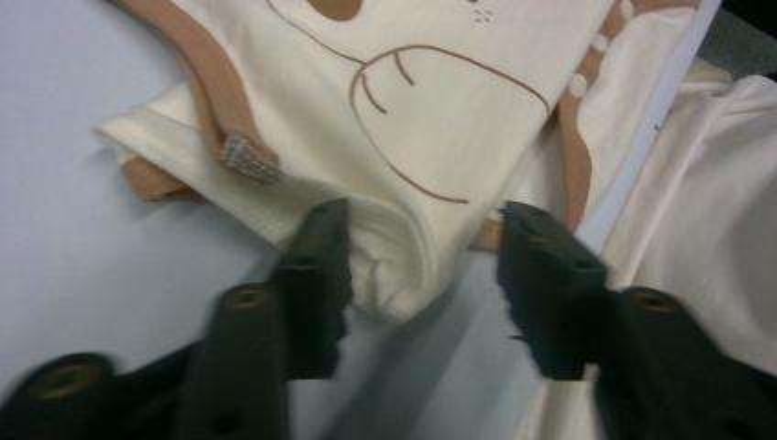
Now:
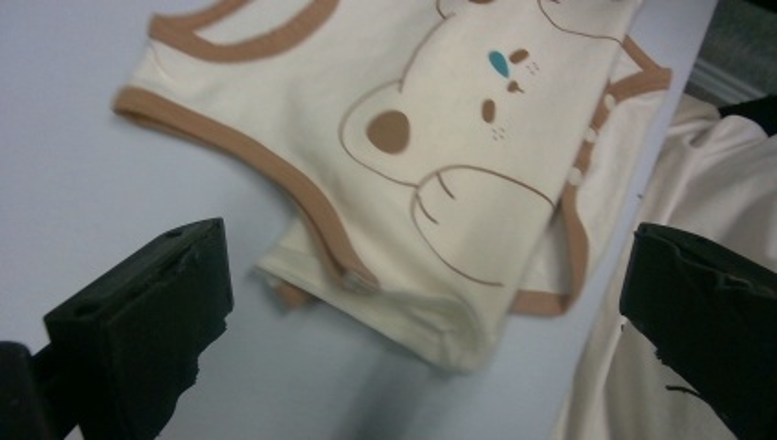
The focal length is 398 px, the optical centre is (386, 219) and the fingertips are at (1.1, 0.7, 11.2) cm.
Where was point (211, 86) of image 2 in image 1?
out of view
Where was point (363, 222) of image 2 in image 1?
[277, 93]
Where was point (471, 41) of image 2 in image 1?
out of view
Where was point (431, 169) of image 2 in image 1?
[387, 45]
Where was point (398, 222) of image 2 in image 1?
[327, 100]
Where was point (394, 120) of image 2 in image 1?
out of view
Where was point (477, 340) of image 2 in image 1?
[421, 270]
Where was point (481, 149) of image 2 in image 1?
[458, 30]
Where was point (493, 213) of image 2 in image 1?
[466, 110]
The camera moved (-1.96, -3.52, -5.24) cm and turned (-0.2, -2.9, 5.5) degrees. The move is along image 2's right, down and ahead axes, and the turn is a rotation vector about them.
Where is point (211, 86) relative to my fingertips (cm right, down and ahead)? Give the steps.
Match in image 1: out of view, so can't triangulate
Estimated depth: about 19.9 cm
Right of the camera = (x - centre x) * depth / focal length = (211 - 386) * 19.9 / 398 = -8.7 cm
Down from the camera = (y - centre y) * depth / focal length = (86 - 219) * 19.9 / 398 = -6.6 cm
Offset = (right, down, depth) - fingertips = (-8.7, -6.6, 19.9) - (1.1, 0.7, 11.2) = (-9.8, -7.3, 8.7) cm
Between the fingers? no
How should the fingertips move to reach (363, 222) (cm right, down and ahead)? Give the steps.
Match in image 1: (277, 93)
Lens distortion: small
Corrected for the turn = (277, 93) rotated by (0.2, 2.9, -5.5) degrees = (287, 103)
Parallax in y = 103 - 222 = -119 px
Pixels from centre = 103 - 219 = -116 px
Depth = (focal length * move down - pixels from centre * move ahead) / parallax = (398 * (-3.52) - (-116) * (-5.24)) / (-119) = (-1400.96 - 607.84) / (-119) = -2008.8 / (-119) = 16.9 cm
Right of the camera = (x - centre x) * depth / focal length = (363 - 386) * 16.9 / 398 = -1.0 cm
Down from the camera = (y - centre y) * depth / focal length = (222 - 219) * 16.9 / 398 = 0.1 cm
Offset = (right, down, depth) - fingertips = (-1.0, 0.1, 16.9) - (1.1, 0.7, 11.2) = (-2.1, -0.6, 5.7) cm
Between the fingers? no
